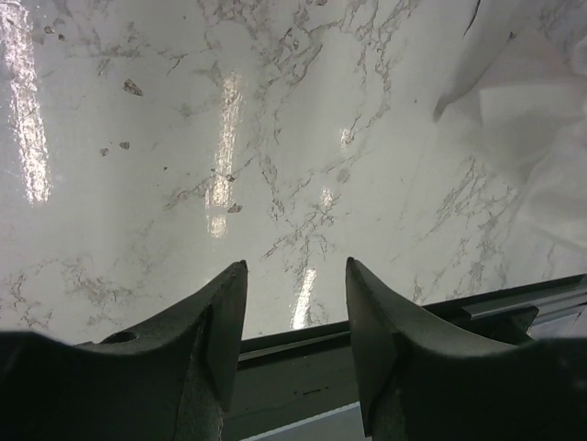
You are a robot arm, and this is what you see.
The range from the camera to the surface at (66, 149) is 0.202m.
The distance from the surface at (366, 381) to the surface at (250, 356) is 0.277m.
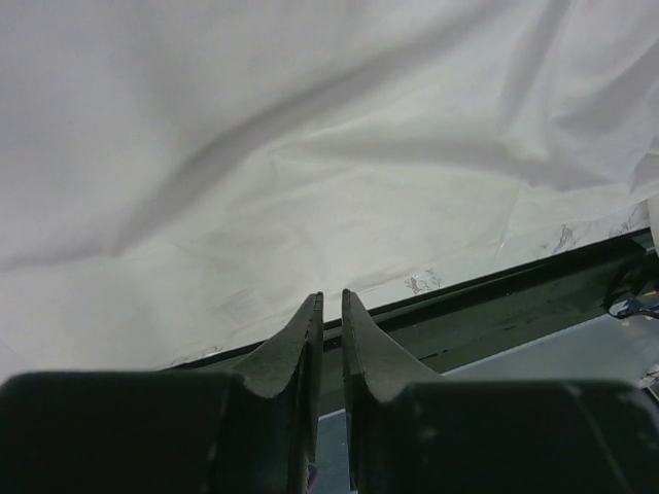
The range from the camera to the surface at (444, 51) is 0.191m.
The distance from the surface at (595, 66) to the surface at (436, 121) is 0.102m.
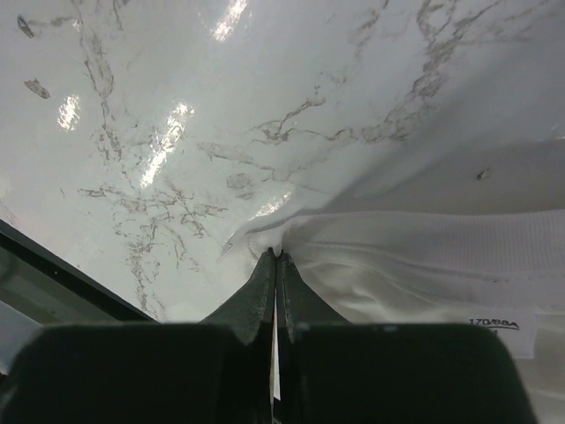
The range from the camera to the surface at (469, 194) is 0.109m.
The distance from the surface at (54, 321) to the surface at (469, 194) is 0.367m.
